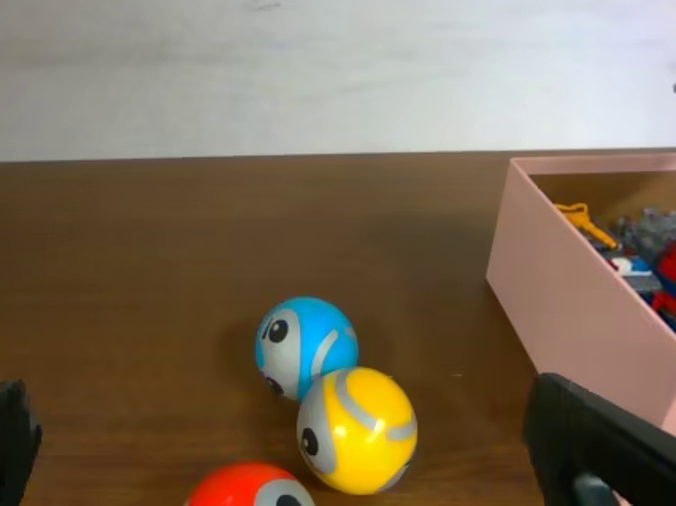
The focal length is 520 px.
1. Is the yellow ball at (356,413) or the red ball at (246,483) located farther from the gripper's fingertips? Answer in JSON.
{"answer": "yellow ball"}
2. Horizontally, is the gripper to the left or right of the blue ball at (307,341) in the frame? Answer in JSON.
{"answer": "left"}
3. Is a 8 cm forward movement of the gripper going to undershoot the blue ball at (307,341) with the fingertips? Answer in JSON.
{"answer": true}
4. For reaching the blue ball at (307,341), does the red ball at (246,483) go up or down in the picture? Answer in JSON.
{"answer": "up"}
